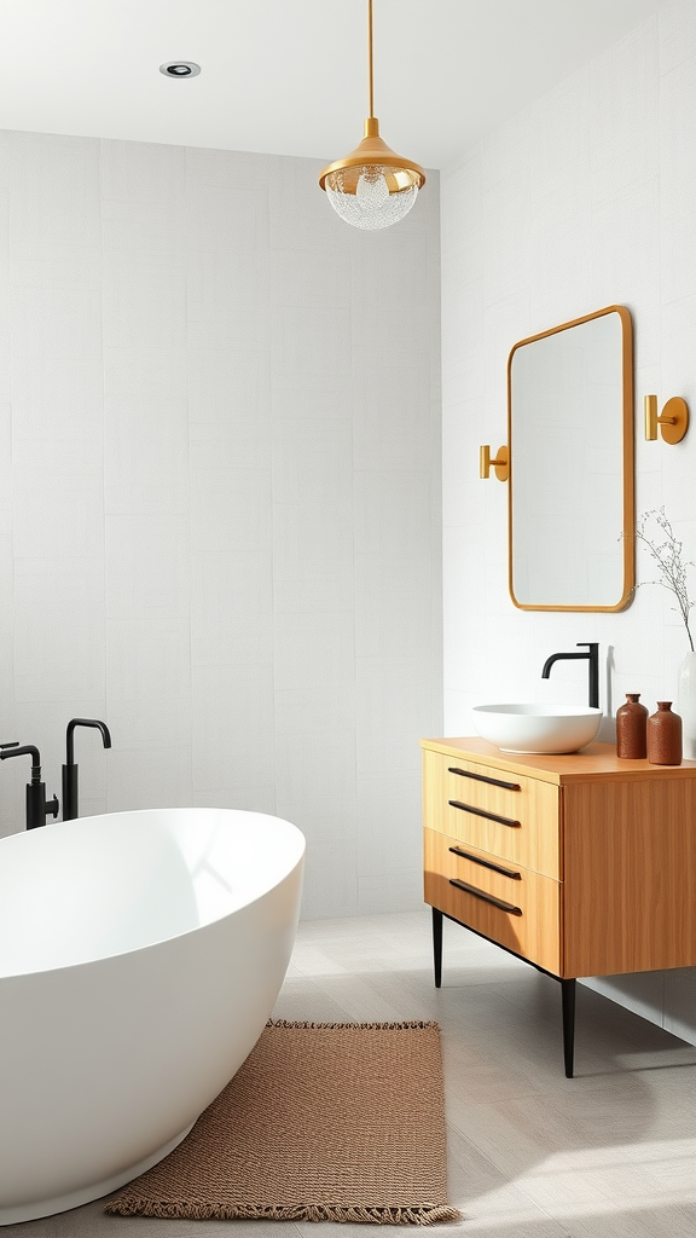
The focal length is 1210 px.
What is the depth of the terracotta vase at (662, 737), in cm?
310.2
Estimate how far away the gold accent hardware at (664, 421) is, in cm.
331.4
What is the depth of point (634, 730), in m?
3.23
